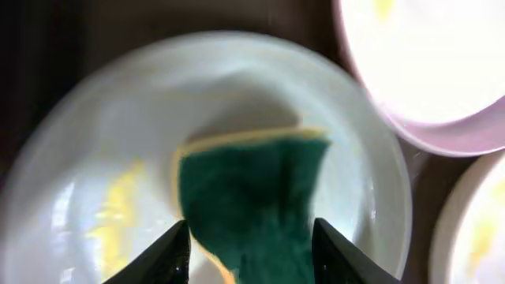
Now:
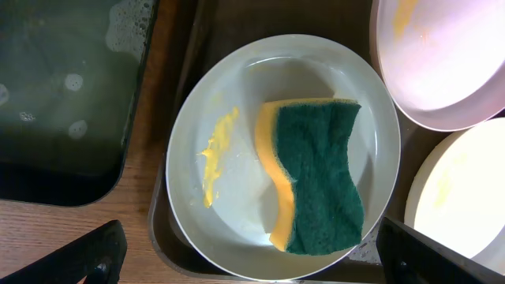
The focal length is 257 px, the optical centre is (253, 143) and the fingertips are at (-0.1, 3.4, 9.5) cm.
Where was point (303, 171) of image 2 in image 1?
[243, 256]
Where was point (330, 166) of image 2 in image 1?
[289, 239]
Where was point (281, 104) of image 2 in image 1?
[190, 151]
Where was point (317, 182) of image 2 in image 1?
[269, 270]
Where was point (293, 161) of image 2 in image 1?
[223, 243]
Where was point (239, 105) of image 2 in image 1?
[145, 153]
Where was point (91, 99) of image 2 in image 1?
out of view
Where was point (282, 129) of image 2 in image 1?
[191, 196]
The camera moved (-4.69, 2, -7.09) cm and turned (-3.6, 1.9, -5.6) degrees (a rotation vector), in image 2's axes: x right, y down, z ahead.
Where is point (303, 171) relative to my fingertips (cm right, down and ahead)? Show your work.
Same point in image 1: (243, 256)
Lens distortion: small
Corrected for the turn = (243, 256) rotated by (3.6, -1.9, 5.6) degrees = (225, 236)
Disparity in x = 225 − 303 = -78 px
Pixels from centre = 225 − 253 = -28 px
Depth = (focal length × move right − pixels from centre × move ahead) ÷ disparity = (257 × (-4.69) − (-28) × (-7.09)) ÷ (-78) = (-1205.33 − 198.52) ÷ (-78) = -1403.85 ÷ (-78) = 18.0 cm
Right of the camera = (x − centre x) × depth ÷ focal length = (303 − 253) × 18.0 ÷ 257 = 3.5 cm
Down from the camera = (y − centre y) × depth ÷ focal length = (171 − 143) × 18.0 ÷ 257 = 2.0 cm
Offset = (right, down, depth) − fingertips = (3.5, 2.0, 18.0) − (-0.1, 3.4, 9.5) = (3.6, -1.4, 8.5) cm
If I closed now, would that point be between the fingertips? no
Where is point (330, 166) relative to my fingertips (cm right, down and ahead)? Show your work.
Same point in image 1: (289, 239)
Lens distortion: small
Corrected for the turn = (289, 239) rotated by (3.6, -1.9, 5.6) degrees = (271, 223)
Disparity in x = 271 − 330 = -59 px
Pixels from centre = 271 − 253 = 18 px
Depth = (focal length × move right − pixels from centre × move ahead) ÷ disparity = (257 × (-4.69) − 18 × (-7.09)) ÷ (-59) = (-1205.33 − (-127.62)) ÷ (-59) = -1077.71 ÷ (-59) = 18.3 cm
Right of the camera = (x − centre x) × depth ÷ focal length = (330 − 253) × 18.3 ÷ 257 = 5.5 cm
Down from the camera = (y − centre y) × depth ÷ focal length = (166 − 143) × 18.3 ÷ 257 = 1.6 cm
Offset = (right, down, depth) − fingertips = (5.5, 1.6, 18.3) − (-0.1, 3.4, 9.5) = (5.6, -1.8, 8.8) cm
If I closed now, would that point be between the fingertips? no
